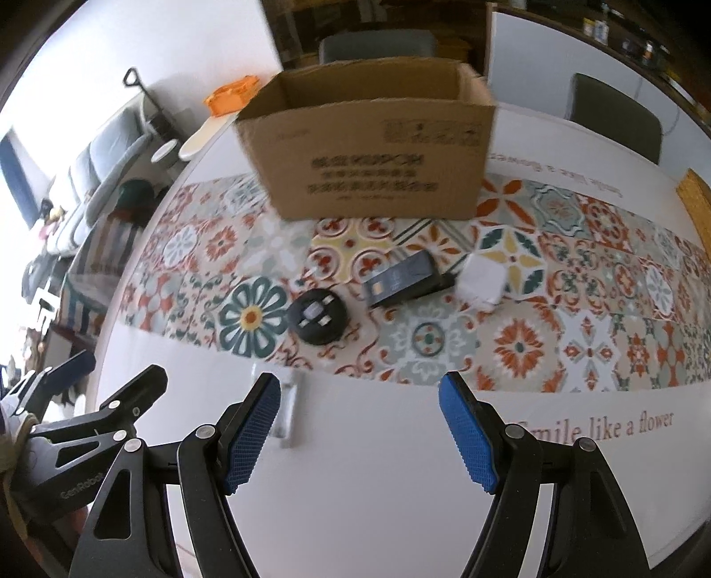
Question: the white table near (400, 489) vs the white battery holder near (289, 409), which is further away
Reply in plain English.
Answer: In this photo, of the white table near (400, 489) and the white battery holder near (289, 409), the more distant one is the white battery holder.

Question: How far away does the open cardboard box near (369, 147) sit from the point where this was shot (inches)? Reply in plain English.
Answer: The estimated depth of the open cardboard box near (369, 147) from the camera is 8.3 inches.

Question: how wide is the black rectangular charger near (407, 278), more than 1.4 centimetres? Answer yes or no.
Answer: Yes

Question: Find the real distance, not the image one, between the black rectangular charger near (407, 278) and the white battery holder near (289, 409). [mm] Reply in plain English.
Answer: The 3D distance between the black rectangular charger near (407, 278) and the white battery holder near (289, 409) comes to 153 millimetres.

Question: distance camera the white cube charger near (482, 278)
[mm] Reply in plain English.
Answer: The white cube charger near (482, 278) has a depth from the camera of 228 millimetres.

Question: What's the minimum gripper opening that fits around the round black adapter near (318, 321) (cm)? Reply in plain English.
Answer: The round black adapter near (318, 321) measures 5.5 centimetres across.

